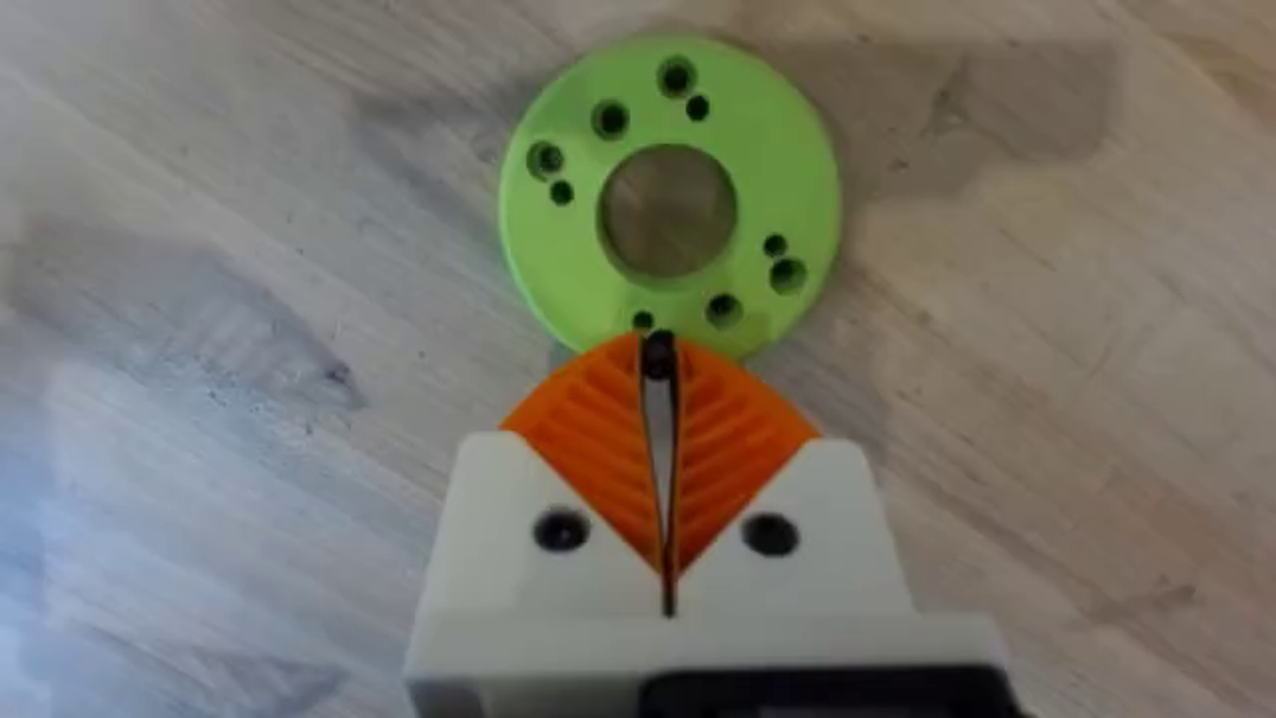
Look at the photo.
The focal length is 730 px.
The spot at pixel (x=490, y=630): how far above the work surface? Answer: 5 inches.
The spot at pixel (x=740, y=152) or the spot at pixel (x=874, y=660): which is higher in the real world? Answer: The spot at pixel (x=874, y=660).
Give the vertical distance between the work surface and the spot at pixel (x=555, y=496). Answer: 4 inches.
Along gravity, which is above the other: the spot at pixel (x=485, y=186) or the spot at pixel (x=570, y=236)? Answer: The spot at pixel (x=570, y=236).
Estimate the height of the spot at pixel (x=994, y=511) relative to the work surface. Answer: 0 inches.
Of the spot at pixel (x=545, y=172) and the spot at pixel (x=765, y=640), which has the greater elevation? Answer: The spot at pixel (x=765, y=640).
